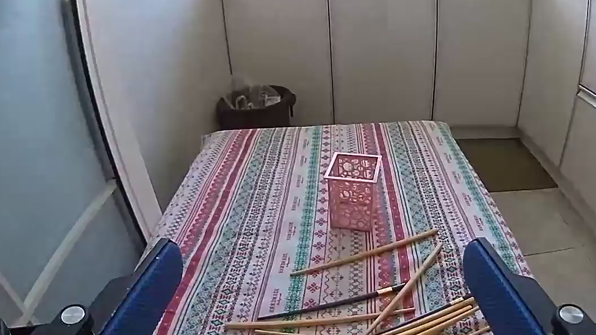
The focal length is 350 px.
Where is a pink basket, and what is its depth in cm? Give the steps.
Position in the image: (357, 206)
Edges: (328, 188), (375, 193)
Apparent span = sqrt((375 - 328)^2 + (193 - 188)^2) = 47 px
Physical span: about 6.3 cm
Depth = focal length * physical span / apparent span = 350 * 6.3 / 47 = 46.9 cm
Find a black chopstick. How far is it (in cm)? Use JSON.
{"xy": [395, 288], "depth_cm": 38.0}
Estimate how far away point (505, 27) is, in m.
1.23
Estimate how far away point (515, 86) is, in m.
1.27
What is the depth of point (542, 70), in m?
0.97
